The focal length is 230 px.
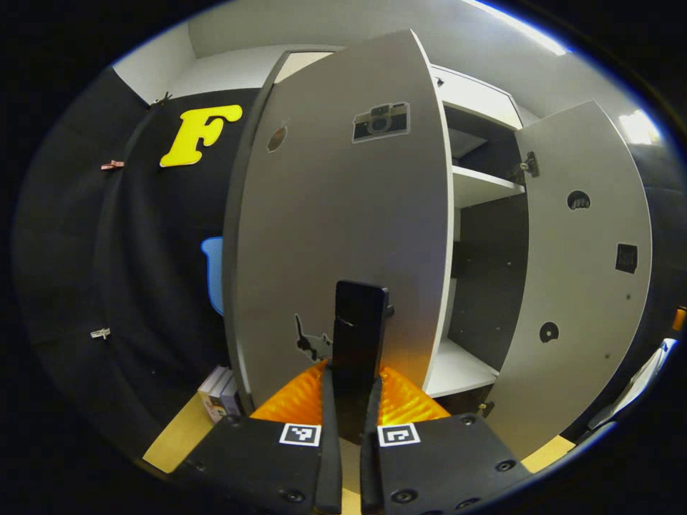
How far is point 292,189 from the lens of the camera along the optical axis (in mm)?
156

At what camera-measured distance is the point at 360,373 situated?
12.0 cm

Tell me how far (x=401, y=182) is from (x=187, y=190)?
7.08 inches

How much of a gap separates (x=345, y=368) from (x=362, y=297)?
5.4 cm

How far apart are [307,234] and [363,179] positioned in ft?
0.185

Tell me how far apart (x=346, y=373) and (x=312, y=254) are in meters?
0.089

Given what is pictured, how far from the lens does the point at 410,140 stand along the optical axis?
0.438ft

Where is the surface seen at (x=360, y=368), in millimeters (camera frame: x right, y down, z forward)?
(10, 74, 120)

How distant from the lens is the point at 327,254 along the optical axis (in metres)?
0.148

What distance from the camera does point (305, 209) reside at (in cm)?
15.2

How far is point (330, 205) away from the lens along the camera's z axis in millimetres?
149

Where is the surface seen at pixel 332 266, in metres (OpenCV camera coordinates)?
(-0.007, 0.007, 0.148)

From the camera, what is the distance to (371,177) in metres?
0.144

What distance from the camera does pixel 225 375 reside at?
7.11 inches

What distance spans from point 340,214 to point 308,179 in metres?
0.040

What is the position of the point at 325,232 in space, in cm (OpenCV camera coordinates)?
(-1.2, -1.8, 14.9)

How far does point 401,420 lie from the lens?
2.76 inches

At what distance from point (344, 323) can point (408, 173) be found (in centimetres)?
11.1
